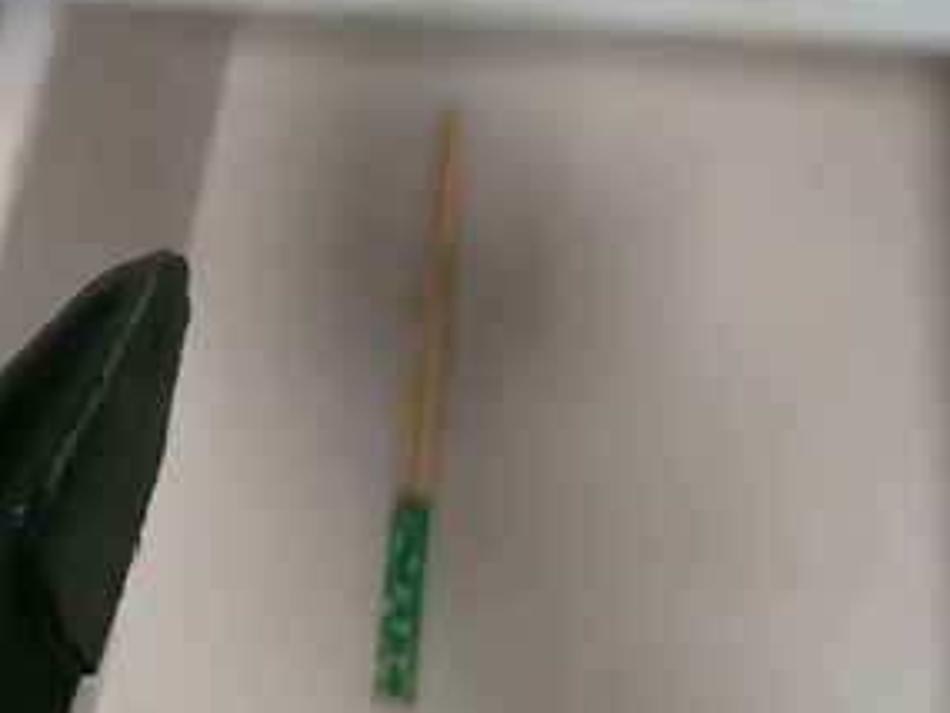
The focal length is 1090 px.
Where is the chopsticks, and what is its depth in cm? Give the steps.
Location: (421, 434)
Edges: (392, 700), (454, 110)
Size in the image = √((454 - 392)² + (700 - 110)²) = 593 px
Real size ≈ 21.3 cm
Distance = focal length × real size / size in the image = 1090 × 21.3 / 593 = 39.2 cm
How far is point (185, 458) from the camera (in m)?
0.390
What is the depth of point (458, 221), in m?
0.408
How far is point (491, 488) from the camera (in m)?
0.390
